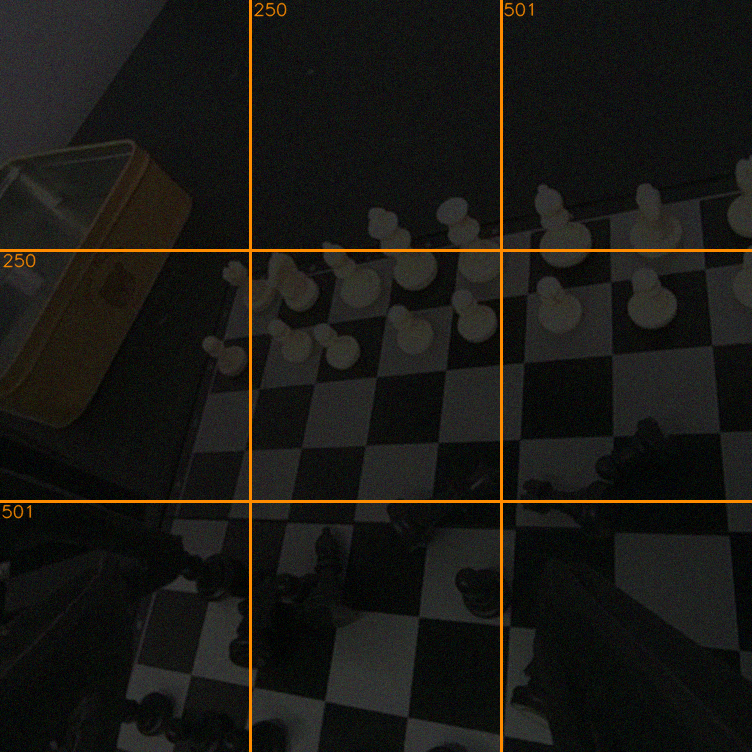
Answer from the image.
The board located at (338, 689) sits 16.2 cm from the gripper's fingertips.
